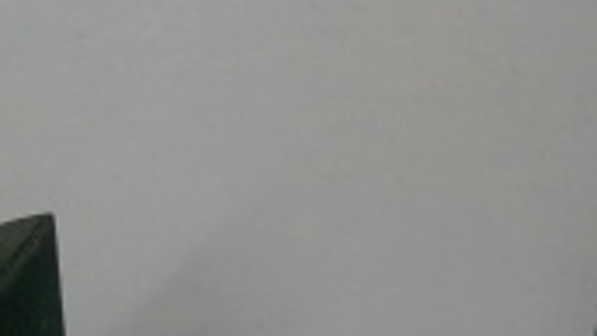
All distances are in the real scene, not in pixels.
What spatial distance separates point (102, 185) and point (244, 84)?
0.053 meters

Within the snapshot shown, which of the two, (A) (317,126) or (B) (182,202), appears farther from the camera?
(A) (317,126)

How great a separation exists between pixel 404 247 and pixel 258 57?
0.067m

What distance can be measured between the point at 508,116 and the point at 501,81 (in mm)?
14

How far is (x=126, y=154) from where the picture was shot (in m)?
0.180

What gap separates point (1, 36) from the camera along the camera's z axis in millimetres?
188

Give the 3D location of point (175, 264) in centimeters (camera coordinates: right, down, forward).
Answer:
(-2.8, 2.2, 16.7)

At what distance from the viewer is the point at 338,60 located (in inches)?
8.88

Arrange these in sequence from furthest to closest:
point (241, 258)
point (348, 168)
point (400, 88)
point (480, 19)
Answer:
point (480, 19) → point (400, 88) → point (348, 168) → point (241, 258)

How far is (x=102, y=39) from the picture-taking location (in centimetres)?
19.9

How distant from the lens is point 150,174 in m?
0.179

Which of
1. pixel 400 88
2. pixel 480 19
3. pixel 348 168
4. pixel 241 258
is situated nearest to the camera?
pixel 241 258

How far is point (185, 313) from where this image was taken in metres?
0.161

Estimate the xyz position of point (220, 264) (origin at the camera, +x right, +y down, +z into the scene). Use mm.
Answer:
(-18, 22, 171)

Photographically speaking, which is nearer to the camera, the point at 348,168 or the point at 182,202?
the point at 182,202

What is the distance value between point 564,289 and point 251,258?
87mm

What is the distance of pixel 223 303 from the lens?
0.544ft

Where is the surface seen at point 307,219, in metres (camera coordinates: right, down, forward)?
(0.002, 0.013, 0.187)

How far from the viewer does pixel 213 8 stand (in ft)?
0.722

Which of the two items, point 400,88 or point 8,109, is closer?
point 8,109

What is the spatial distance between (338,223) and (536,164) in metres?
0.073

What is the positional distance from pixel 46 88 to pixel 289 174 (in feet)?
0.209

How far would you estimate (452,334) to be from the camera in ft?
0.598
